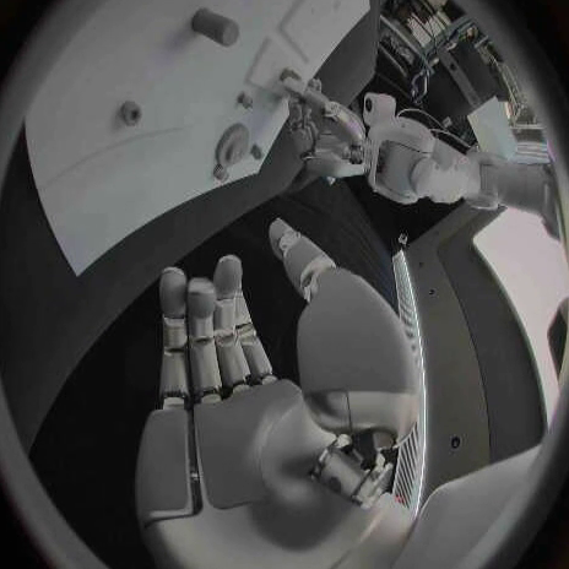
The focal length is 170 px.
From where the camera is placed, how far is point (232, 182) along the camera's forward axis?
313 mm

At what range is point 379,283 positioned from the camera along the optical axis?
1.62 metres

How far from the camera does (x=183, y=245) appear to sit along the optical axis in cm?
31.1

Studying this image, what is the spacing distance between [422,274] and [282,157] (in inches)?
87.41

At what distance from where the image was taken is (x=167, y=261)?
0.943 ft

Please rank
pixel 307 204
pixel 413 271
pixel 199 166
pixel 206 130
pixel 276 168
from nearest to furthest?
pixel 206 130
pixel 199 166
pixel 276 168
pixel 307 204
pixel 413 271

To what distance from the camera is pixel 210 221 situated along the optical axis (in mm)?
351

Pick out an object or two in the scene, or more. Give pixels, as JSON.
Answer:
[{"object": "board", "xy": [99, 190]}]

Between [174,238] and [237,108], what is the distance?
0.689 feet

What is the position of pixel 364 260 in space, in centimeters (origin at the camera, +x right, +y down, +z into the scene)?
(84.4, -20.2, 161.2)

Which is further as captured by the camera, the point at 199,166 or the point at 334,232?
the point at 334,232

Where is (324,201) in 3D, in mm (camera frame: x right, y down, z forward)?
(414, -681, 1592)

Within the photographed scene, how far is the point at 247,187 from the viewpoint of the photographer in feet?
1.29

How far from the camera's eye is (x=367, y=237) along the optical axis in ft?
6.32

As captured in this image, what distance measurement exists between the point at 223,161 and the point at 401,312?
6.573ft

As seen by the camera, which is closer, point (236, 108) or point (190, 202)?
point (236, 108)

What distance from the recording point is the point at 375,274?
5.433 feet

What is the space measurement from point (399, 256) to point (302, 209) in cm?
184.8
